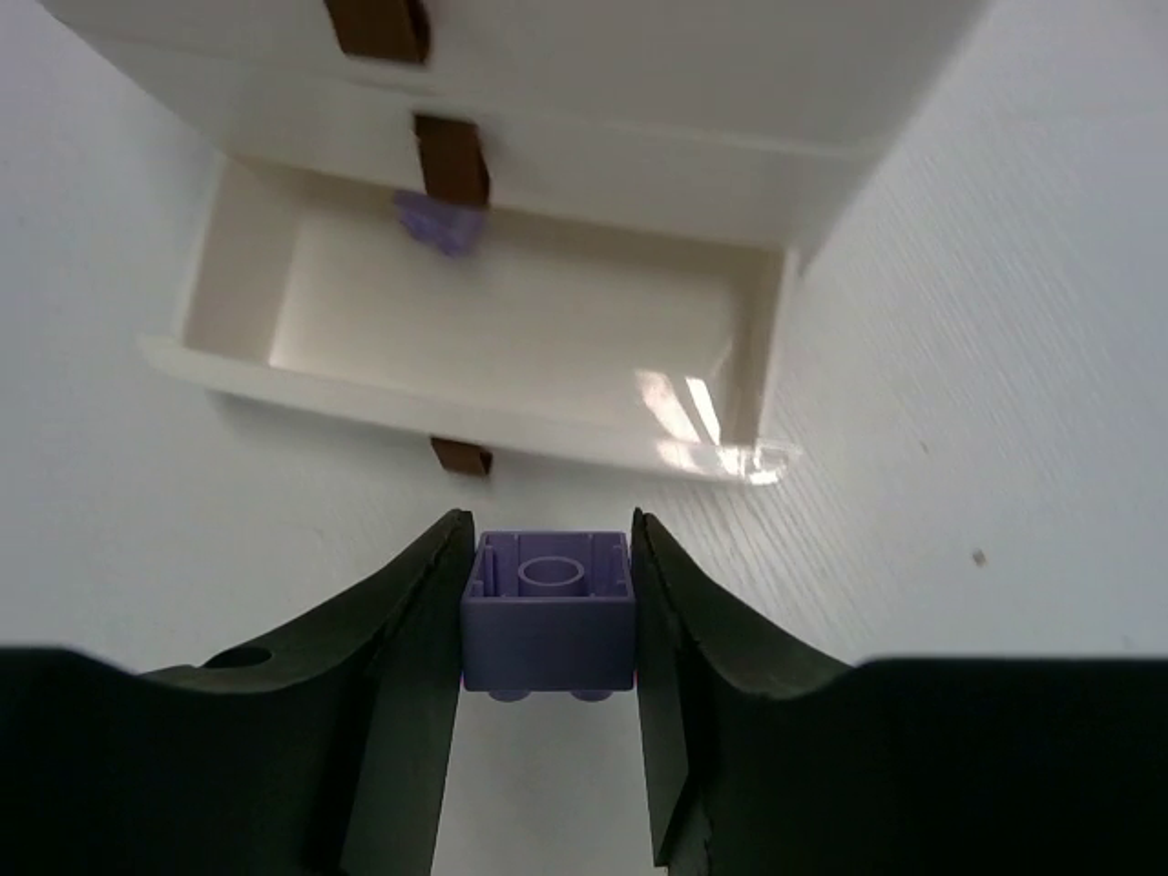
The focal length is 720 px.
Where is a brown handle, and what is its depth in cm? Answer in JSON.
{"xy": [375, 28], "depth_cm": 16.1}
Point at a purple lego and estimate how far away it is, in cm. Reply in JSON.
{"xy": [550, 610], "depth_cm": 11.7}
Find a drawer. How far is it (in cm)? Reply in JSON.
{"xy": [822, 73], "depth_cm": 16.0}
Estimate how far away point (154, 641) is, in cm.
35.2
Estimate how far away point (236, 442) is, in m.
0.358
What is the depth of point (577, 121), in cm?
19.7
